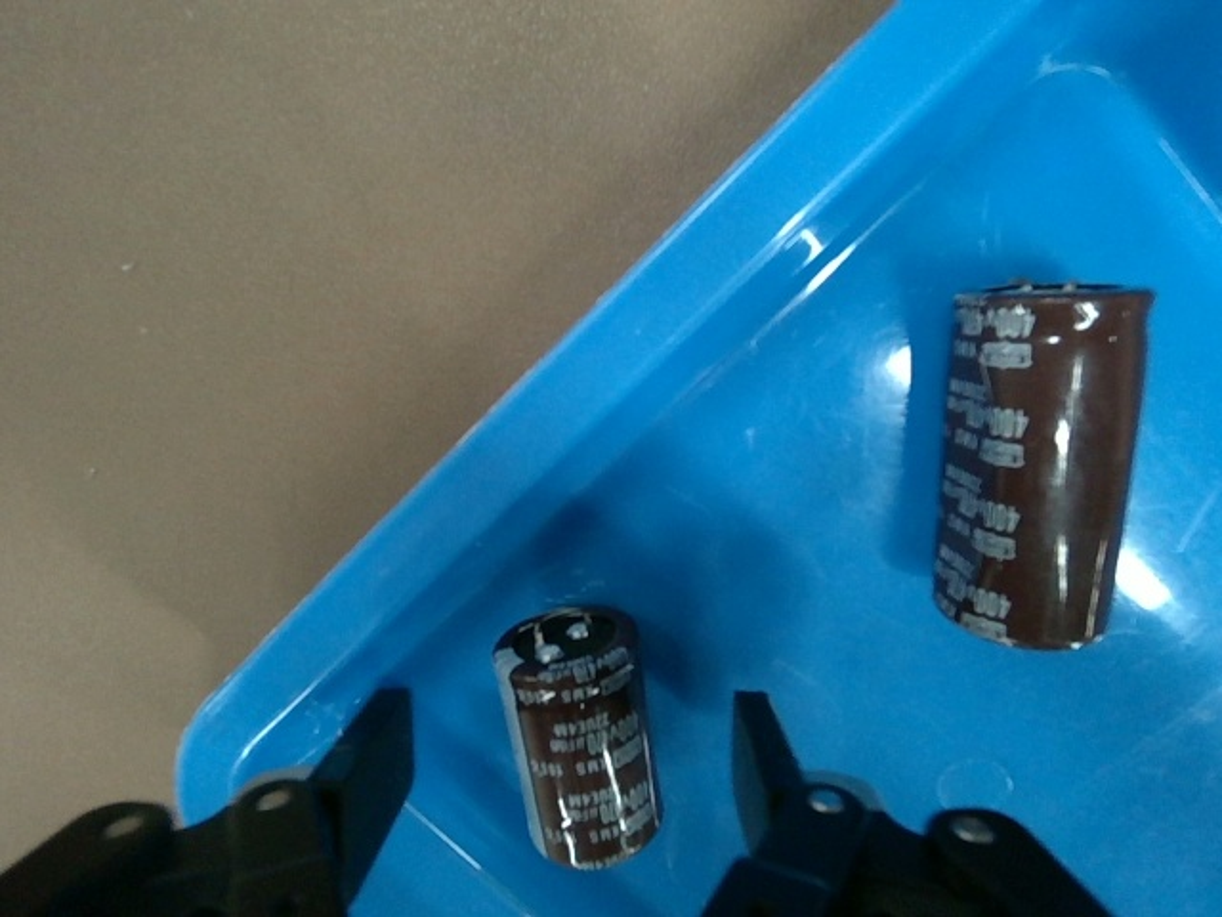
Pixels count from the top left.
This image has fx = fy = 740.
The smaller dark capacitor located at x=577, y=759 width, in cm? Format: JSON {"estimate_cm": 2.7}
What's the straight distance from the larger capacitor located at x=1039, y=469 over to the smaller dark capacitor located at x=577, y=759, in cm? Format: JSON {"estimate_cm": 9.9}
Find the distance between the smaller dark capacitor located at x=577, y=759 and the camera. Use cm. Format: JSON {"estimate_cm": 14.6}
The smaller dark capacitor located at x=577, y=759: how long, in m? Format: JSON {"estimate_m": 0.053}
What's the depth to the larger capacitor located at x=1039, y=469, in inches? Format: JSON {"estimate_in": 4.8}
